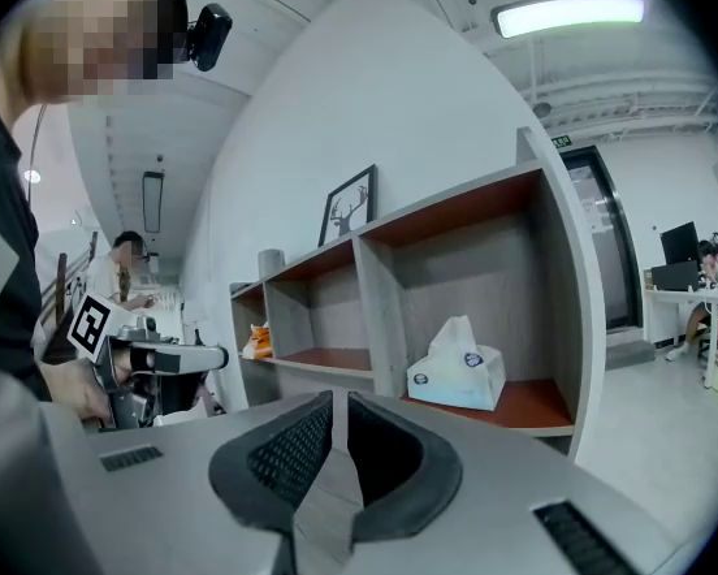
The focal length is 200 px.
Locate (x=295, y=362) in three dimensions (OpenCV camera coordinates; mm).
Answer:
(-138, 165, 399)

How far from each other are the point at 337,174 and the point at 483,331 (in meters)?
0.499

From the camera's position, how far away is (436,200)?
21.9 centimetres

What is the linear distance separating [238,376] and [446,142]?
4.709 ft

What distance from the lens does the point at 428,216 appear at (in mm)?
256

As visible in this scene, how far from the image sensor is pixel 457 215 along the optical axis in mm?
260

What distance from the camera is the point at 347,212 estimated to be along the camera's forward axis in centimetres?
41.5

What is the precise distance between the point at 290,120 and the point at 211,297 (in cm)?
143.0

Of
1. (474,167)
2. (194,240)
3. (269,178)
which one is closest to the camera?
(474,167)

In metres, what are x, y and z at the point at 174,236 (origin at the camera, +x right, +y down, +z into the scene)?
(-3.169, -0.959, 2.552)

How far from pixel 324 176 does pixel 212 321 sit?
1538mm

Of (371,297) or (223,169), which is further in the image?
(223,169)

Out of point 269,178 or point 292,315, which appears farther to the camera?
point 269,178

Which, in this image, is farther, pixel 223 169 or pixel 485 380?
pixel 223 169

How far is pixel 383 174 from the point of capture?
0.409 metres

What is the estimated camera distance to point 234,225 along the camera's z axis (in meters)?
0.995

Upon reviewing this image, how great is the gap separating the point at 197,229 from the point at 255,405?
2390 mm

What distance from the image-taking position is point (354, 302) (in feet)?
1.521

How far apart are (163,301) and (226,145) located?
4.097m

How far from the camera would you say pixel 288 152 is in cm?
64.9

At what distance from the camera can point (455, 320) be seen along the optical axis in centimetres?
26.5

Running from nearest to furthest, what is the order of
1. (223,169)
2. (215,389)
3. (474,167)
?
(474,167) < (223,169) < (215,389)

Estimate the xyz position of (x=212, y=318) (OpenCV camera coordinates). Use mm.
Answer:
(-1216, 243, 1368)
